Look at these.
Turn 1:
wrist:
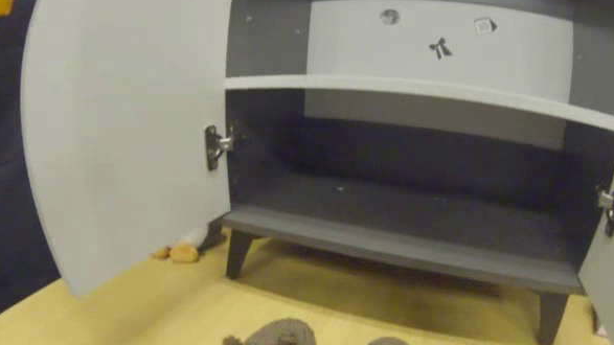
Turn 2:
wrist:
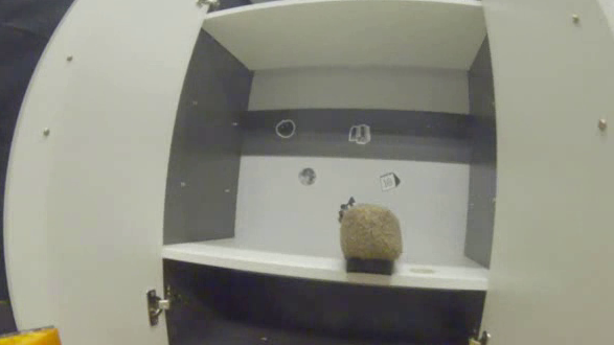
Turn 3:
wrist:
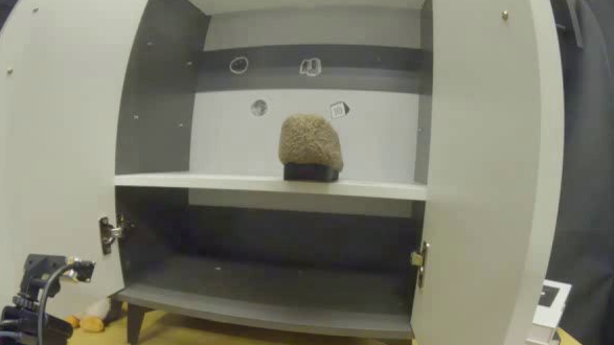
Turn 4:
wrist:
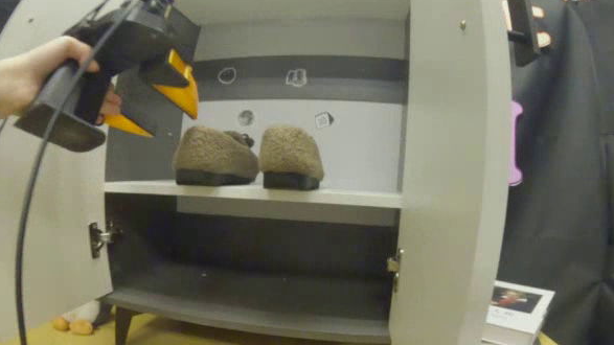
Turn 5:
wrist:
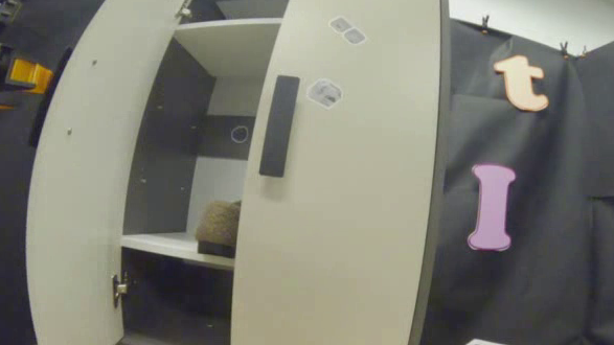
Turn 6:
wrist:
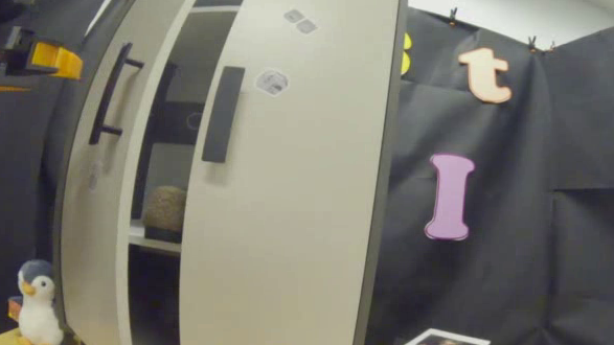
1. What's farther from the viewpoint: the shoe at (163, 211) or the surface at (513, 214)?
surface at (513, 214)
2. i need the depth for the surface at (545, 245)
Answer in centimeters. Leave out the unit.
92.2
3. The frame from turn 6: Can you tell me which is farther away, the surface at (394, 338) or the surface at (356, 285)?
surface at (394, 338)
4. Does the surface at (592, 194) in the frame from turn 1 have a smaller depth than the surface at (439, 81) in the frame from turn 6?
yes
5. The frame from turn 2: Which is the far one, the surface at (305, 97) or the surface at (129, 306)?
surface at (305, 97)
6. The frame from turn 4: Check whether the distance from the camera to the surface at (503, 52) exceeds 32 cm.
no
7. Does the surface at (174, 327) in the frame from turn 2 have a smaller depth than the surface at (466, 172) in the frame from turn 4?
no
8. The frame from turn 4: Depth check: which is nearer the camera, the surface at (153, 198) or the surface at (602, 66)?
surface at (153, 198)
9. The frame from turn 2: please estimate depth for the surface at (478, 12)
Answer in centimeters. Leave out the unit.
42.2
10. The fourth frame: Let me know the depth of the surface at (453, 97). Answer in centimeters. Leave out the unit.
20.2
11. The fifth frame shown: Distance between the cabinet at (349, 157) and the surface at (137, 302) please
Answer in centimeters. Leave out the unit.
48.6
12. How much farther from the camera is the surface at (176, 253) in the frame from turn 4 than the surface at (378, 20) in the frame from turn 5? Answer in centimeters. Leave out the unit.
22.7
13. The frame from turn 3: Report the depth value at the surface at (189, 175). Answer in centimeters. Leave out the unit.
46.3
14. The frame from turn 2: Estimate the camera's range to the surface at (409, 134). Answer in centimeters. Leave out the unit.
65.5
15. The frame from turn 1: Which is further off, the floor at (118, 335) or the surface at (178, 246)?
surface at (178, 246)
